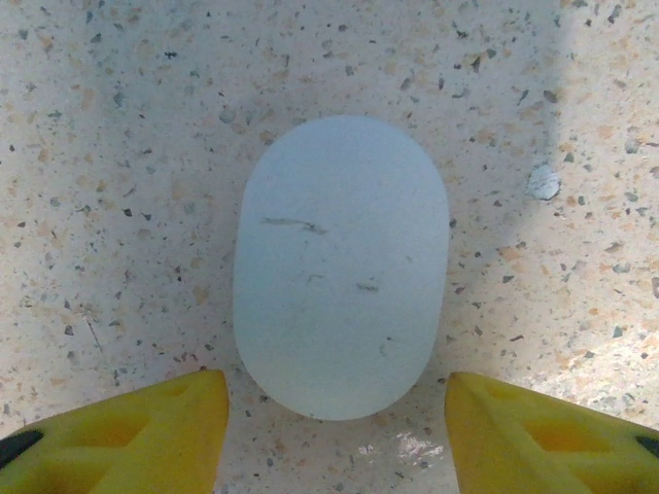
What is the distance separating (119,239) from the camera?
104 mm

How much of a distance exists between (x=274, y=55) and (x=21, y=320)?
98 mm

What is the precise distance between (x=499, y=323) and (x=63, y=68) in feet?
0.418

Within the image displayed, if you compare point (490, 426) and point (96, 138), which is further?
point (96, 138)

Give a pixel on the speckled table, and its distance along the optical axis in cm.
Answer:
(103, 154), 10.2 cm

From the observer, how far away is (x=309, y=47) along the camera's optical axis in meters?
0.096

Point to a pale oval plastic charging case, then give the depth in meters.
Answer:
(340, 268), 0.075 meters

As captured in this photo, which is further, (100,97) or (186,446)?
(100,97)

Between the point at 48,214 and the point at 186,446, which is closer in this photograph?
the point at 186,446

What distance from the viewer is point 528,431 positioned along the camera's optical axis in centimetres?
6.7

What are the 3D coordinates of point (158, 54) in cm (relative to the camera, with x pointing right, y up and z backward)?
(-4.3, 4.8, -9.9)

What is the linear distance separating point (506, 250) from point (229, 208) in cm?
6.9

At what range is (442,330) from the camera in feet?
0.328

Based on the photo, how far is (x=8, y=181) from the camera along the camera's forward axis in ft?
0.345

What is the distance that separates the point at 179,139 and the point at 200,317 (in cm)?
4.6

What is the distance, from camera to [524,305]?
0.098 meters

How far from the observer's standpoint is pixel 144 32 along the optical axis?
0.323ft

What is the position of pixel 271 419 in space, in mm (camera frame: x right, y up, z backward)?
(-15, -46, -106)

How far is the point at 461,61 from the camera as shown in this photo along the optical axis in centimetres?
9.4
